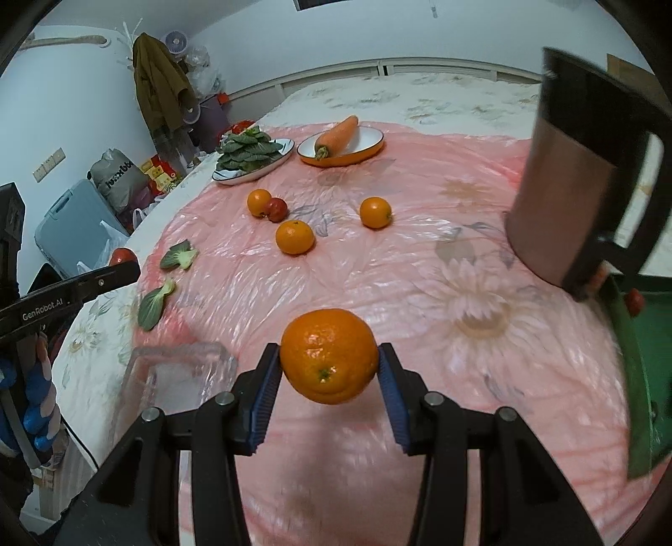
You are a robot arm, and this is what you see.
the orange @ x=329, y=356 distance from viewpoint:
9.6 centimeters
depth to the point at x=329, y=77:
147.4 centimeters
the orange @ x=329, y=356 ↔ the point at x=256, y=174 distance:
43.7 centimeters
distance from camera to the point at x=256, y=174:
44.3 centimeters
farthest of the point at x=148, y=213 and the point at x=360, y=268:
the point at x=148, y=213
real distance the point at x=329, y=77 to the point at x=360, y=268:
193.0 centimeters
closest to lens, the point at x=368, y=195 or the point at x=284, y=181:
the point at x=368, y=195
